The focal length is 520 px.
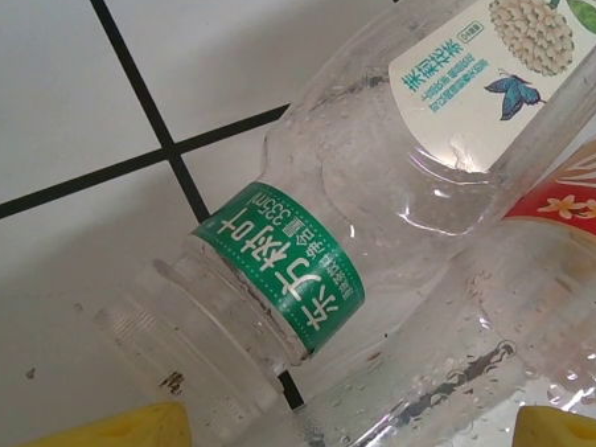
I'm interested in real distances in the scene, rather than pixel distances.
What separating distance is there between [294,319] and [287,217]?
0.82 inches

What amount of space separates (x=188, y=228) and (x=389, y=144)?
67 millimetres

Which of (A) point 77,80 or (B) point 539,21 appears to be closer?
(B) point 539,21

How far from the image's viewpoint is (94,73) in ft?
0.54

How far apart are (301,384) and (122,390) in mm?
47

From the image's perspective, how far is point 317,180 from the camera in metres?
0.12

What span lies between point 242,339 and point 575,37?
0.11 m

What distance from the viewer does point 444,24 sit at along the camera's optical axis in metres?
0.12

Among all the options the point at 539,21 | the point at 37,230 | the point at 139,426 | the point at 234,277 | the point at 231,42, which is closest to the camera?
the point at 139,426

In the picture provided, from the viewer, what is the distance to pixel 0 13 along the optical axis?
163 millimetres

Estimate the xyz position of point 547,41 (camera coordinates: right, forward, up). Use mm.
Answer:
(62, 125, 45)

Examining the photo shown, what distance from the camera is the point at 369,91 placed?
11.5 cm

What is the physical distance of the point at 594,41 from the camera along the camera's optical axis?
131mm

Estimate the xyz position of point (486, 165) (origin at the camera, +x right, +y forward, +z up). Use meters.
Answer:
(0.044, 0.118, 0.013)

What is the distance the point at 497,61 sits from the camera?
0.12 metres

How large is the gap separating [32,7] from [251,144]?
77mm

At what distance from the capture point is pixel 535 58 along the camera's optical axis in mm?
123

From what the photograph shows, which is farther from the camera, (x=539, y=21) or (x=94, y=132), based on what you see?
(x=94, y=132)

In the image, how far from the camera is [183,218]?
0.15 meters

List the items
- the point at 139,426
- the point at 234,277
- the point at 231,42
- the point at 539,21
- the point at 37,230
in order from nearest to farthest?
the point at 139,426 → the point at 234,277 → the point at 539,21 → the point at 37,230 → the point at 231,42

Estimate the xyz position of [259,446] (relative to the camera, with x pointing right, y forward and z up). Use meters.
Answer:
(-0.010, 0.138, -0.059)

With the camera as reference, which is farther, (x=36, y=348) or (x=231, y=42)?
(x=231, y=42)

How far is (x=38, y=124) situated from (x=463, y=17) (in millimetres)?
119
